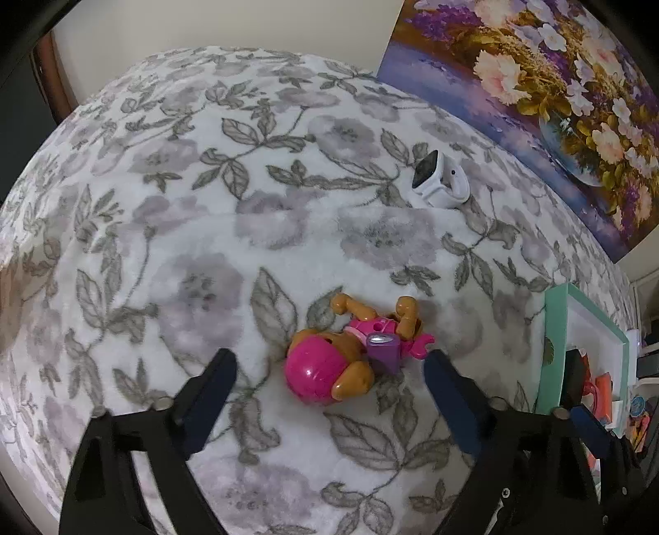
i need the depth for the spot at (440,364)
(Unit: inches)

3.5in

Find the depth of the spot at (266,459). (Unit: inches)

4.6in

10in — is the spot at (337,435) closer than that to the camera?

yes

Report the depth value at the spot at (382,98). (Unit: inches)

9.5in

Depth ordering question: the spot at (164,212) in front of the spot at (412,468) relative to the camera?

no

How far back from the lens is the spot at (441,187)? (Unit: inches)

6.6in

